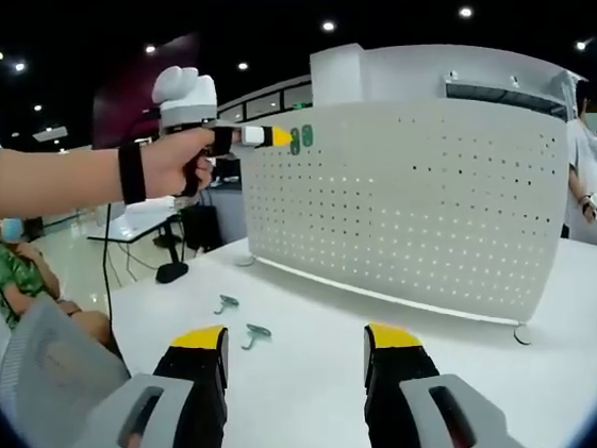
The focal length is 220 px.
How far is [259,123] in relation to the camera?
488 mm

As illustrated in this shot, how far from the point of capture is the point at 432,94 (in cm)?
195.4

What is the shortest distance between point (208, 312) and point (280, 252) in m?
0.23

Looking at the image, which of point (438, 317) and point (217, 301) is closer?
point (438, 317)

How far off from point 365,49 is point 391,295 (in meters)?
3.13

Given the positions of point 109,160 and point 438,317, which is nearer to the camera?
point 109,160

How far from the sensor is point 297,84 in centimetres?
350.3

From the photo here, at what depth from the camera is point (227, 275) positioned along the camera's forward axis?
0.54 metres

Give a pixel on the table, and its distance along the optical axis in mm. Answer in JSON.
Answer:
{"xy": [303, 386], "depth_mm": 236}

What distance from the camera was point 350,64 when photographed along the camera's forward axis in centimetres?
221.7

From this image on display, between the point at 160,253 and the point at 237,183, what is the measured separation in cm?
146.8

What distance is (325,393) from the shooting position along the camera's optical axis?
0.22m

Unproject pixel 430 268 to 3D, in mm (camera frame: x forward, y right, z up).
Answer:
(341, 231, -78)

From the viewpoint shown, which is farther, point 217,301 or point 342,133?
point 217,301

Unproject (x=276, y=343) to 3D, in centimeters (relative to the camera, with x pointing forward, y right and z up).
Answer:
(31.9, -3.5, -18.8)

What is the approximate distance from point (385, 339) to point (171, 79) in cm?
28.1

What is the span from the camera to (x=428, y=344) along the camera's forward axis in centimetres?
27.4

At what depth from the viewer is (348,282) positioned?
0.46 metres
